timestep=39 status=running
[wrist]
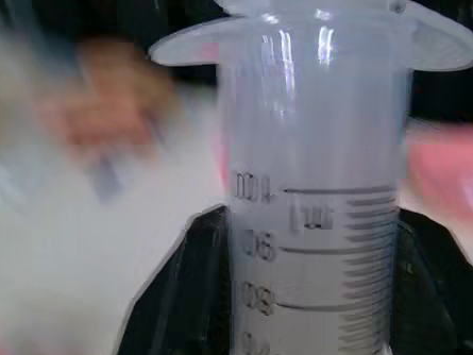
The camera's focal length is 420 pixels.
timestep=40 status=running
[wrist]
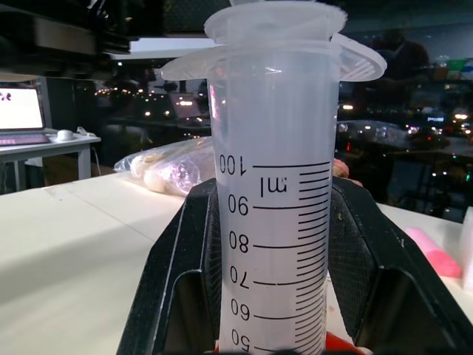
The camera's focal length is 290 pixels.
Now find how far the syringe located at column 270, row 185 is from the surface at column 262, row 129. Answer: 1.3 cm
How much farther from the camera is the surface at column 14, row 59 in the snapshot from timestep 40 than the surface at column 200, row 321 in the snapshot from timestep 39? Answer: 2.3 cm
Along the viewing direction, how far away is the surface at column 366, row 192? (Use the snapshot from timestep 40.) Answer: 7.7 cm
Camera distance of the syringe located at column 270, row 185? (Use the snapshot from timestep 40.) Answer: 6.9 cm
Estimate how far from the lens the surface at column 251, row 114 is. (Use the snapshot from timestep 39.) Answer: 7.4 cm
